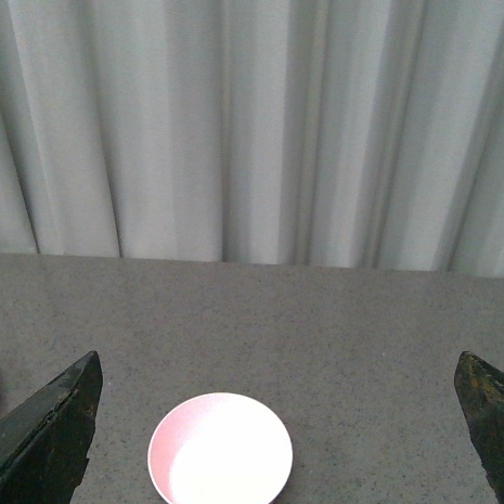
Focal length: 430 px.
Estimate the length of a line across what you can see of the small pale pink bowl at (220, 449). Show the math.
Real span ≈ 12.2 cm
Opposite edges: (147, 456), (292, 456)
Span in the image = 292 − 147 = 145 px
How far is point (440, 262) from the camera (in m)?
0.731
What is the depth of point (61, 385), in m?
0.084
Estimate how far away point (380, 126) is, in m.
0.622
